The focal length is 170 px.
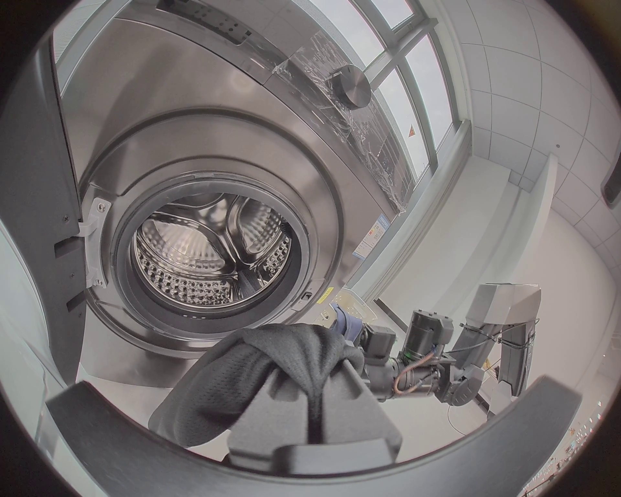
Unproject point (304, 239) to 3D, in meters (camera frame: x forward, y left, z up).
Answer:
(0.271, 0.011, 0.014)

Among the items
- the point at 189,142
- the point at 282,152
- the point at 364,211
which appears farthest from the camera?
the point at 364,211

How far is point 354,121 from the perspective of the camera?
7.40 inches

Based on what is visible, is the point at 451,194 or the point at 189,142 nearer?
the point at 189,142

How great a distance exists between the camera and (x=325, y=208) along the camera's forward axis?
26.5 cm

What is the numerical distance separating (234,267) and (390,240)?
5.735ft

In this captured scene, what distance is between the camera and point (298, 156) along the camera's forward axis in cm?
19.6

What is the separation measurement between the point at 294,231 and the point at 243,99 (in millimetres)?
184

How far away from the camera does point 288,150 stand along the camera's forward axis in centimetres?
18.6

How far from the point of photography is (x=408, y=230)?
1.740m

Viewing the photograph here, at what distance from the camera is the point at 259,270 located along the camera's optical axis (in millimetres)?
601

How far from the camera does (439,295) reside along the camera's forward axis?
1.840 m

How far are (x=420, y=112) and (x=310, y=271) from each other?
1871 mm

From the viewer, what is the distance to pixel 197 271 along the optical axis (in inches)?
19.08

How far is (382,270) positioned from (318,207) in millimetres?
1812

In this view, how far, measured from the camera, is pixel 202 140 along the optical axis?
13.6 centimetres

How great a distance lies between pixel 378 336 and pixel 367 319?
80.7 cm

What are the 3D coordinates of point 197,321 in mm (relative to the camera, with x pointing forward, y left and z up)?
(299, 243, -156)

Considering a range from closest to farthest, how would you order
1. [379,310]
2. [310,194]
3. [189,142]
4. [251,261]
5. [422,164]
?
[189,142], [310,194], [251,261], [422,164], [379,310]

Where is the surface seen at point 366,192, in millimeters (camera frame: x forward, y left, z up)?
(278, -98, 98)

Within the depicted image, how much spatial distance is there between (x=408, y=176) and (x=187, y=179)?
0.390 metres

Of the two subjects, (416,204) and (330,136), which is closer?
(330,136)

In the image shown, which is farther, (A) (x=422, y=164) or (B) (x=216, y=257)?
(A) (x=422, y=164)
